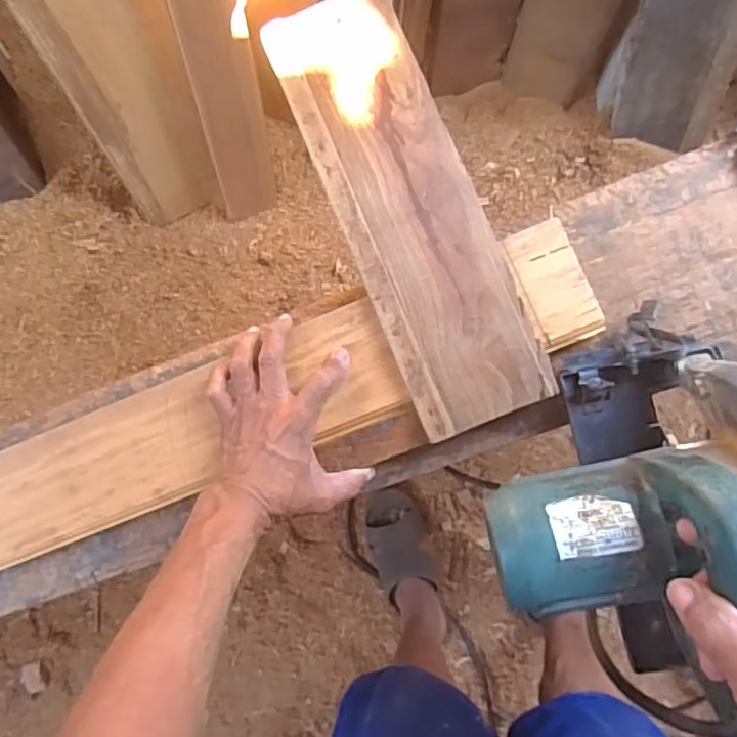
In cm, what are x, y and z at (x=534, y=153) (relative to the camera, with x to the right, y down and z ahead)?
(27.1, -35.4, 102.2)

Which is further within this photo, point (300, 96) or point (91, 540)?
point (91, 540)

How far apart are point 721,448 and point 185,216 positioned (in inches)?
32.70

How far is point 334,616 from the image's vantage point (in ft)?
4.099

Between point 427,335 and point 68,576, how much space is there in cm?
42.6

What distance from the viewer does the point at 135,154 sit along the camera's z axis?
84.8cm

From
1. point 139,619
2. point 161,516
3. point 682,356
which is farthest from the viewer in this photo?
point 161,516

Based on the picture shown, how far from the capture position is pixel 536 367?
53.9 cm

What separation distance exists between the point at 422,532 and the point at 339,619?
23.0 centimetres

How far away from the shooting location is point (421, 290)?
54.6 centimetres

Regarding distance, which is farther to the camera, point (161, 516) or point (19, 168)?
point (19, 168)

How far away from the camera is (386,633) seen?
48.72 inches

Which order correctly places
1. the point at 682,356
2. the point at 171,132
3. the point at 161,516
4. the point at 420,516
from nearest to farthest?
the point at 682,356
the point at 161,516
the point at 171,132
the point at 420,516

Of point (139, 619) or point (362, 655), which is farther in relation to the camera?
point (362, 655)

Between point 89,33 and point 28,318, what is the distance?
0.465 m

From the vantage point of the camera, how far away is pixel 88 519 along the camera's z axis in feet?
1.957

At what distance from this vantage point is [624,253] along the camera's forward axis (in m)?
0.567

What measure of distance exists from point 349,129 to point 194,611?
0.401m

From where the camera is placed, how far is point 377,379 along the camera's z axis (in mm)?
564

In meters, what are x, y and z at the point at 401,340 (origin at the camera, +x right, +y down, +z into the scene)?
(0.028, -0.026, 0.545)

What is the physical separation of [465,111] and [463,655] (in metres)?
0.944

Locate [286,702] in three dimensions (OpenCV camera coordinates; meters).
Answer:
(-0.155, 0.611, 1.247)

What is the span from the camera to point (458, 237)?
1.775ft
